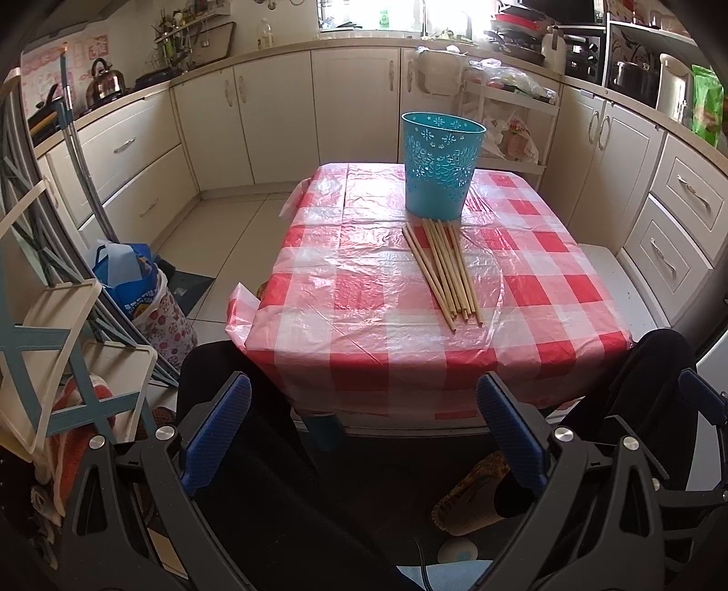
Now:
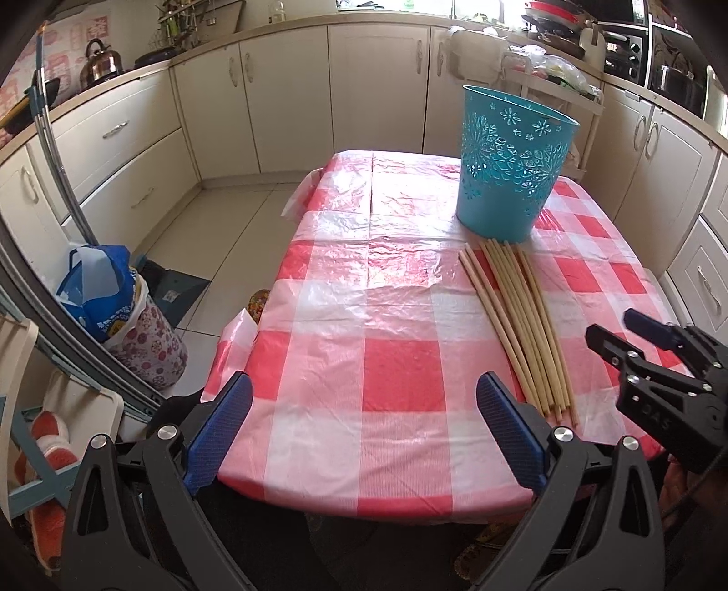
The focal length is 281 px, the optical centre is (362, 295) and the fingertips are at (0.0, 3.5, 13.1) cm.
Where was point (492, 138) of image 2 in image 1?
[418, 150]
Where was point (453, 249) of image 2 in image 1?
[399, 226]
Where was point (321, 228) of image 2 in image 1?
[310, 217]
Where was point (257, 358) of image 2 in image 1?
[271, 287]
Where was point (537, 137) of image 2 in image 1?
[446, 146]
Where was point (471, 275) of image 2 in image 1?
[408, 240]
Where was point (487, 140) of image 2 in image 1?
[415, 151]
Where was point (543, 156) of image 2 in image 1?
[453, 158]
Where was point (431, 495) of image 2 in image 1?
[374, 352]
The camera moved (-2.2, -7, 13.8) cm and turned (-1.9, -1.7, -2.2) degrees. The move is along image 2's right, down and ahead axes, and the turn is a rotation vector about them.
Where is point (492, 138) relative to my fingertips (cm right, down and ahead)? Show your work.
Same point in image 1: (418, 150)
Lens distortion: too large to triangulate
Estimated depth ≈ 21.2 cm
Right of the camera ≈ 12.3 cm
Down from the camera ≈ -14.7 cm
Offset = (right, down, depth) − fingertips = (12.3, -14.7, 21.2) − (0.0, 3.5, 13.1) = (12.3, -18.2, 8.1) cm
Between the fingers? no
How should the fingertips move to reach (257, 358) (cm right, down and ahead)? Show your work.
Same point in image 1: (271, 287)
Lens distortion: small
Without the rotation = (271, 287) rotated by (1.9, 1.7, 2.2) degrees = (281, 274)
Disparity in y = 274 − 358 = -84 px
Pixels from centre = 274 − 295 = -21 px
Depth = (focal length × move down − pixels from centre × move ahead) / disparity = (281 × (-7) − (-21) × 13.8) / (-84) = (-1967 − (-289.8)) / (-84) = -1677.2 / (-84) = 20.0 cm
Right of the camera ≈ -8.0 cm
Down from the camera ≈ 4.7 cm
Offset = (right, down, depth) − fingertips = (-8.0, 4.7, 20.0) − (0.0, 3.5, 13.1) = (-8.0, 1.2, 6.9) cm
Between the fingers? no
